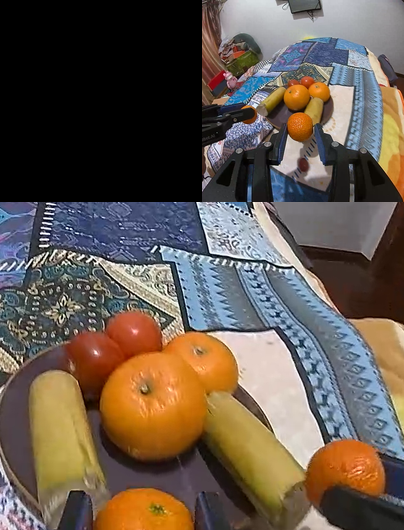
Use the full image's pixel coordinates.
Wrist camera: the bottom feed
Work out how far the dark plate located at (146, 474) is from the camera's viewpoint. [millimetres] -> Roughly 231mm from the viewpoint.
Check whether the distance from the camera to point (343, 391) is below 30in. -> Yes.
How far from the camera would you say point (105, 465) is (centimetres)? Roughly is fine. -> Roughly 23cm from the viewpoint.
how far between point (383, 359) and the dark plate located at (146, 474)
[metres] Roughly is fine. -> Straight line: 0.27m.
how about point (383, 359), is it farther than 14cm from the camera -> Yes.
